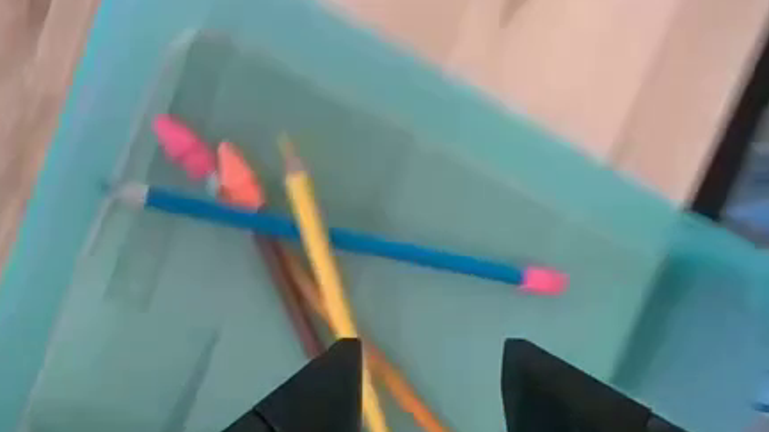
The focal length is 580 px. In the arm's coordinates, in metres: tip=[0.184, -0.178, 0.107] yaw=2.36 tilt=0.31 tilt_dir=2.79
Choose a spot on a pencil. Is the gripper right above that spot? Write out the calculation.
Pencil: at (301, 194)
Spot straight below the gripper: (334, 258)
Gap right in the picture ≈ -0.011 m
Gap up in the picture ≈ 0.023 m
Picture right, in the arm's axes = (cos(yaw), sin(yaw)) = (cos(2.36), sin(2.36)) = (-0.710, 0.704)
Picture up, in the arm's axes = (-sin(yaw), cos(yaw)) = (-0.704, -0.710)
Move = gap right · picture right + gap up · picture up = -0.011 · (-0.710, 0.704) + 0.023 · (-0.704, -0.710) = (-0.008, -0.024) m
Goal = tip + move = (0.184, -0.178) + (-0.008, -0.024) = (0.176, -0.202) m
Length of the move = √((-0.008)² + (-0.024)²) = 0.025 m
Lined up (within 0.02 m)? 0.025 ≥ 0.02, so no
